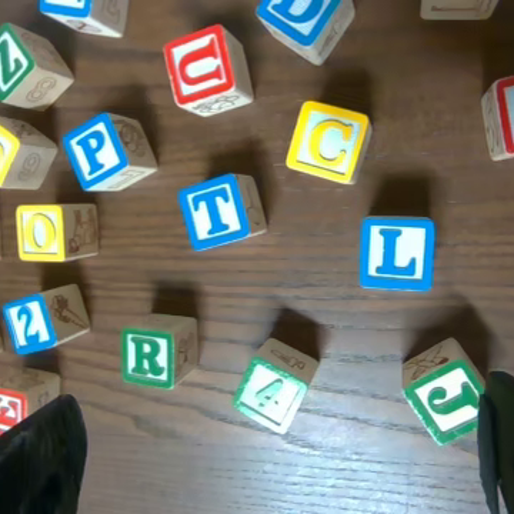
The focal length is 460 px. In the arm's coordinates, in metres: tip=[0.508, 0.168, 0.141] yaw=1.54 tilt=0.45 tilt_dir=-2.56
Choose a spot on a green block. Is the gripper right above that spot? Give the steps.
Green block: pixel (443, 393)
Going straight down, the gripper lands at: (349, 306)
Offset right in the picture ~ 0.044 m
Offset up in the picture ~ -0.031 m
Picture right, in the arm's axes = (cos(yaw), sin(yaw)) = (cos(1.54), sin(1.54)) = (0.031, 1.000)
Picture up, in the arm's axes = (-sin(yaw), cos(yaw)) = (-1.000, 0.031)
Move = offset right * picture right + offset up * picture up = 0.044 * (0.031, 1.000) + (-0.031) * (-1.000, 0.031) = (0.032, 0.043) m
Target = tip + move = (0.508, 0.168) + (0.032, 0.043) = (0.540, 0.211) m
Distance to move = sqrt(0.032**2 + 0.043**2) = 0.054 m
Lined up (within 0.02 m)? 0.054 >= 0.02, so no
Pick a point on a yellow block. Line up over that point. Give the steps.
Yellow block: pixel (333, 127)
Going straight down, the gripper lands at: (349, 306)
Offset right in the picture ~ -0.004 m
Offset up in the picture ~ 0.082 m
Picture right, in the arm's axes = (cos(yaw), sin(yaw)) = (cos(1.54), sin(1.54)) = (0.031, 1.000)
Picture up, in the arm's axes = (-sin(yaw), cos(yaw)) = (-1.000, 0.031)
Move = offset right * picture right + offset up * picture up = -0.004 * (0.031, 1.000) + 0.082 * (-1.000, 0.031) = (-0.082, -0.001) m
Target = tip + move = (0.508, 0.168) + (-0.082, -0.001) = (0.426, 0.167) m
Distance to move = sqrt((-0.082)**2 + (-0.001)**2) = 0.082 m
Lined up already (within 0.02 m)? 0.082 >= 0.02, so no
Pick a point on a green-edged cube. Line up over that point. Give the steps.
Green-edged cube: pixel (162, 347)
Going straight down, the gripper lands at: (349, 306)
Offset right in the picture ~ -0.088 m
Offset up in the picture ~ -0.021 m
Picture right, in the arm's axes = (cos(yaw), sin(yaw)) = (cos(1.54), sin(1.54)) = (0.031, 1.000)
Picture up, in the arm's axes = (-sin(yaw), cos(yaw)) = (-1.000, 0.031)
Move = offset right * picture right + offset up * picture up = -0.088 * (0.031, 1.000) + (-0.021) * (-1.000, 0.031) = (0.018, -0.089) m
Target = tip + move = (0.508, 0.168) + (0.018, -0.089) = (0.526, 0.079) m
Distance to move = sqrt(0.018**2 + (-0.089)**2) = 0.091 m
Lined up already (within 0.02 m)? 0.091 >= 0.02, so no
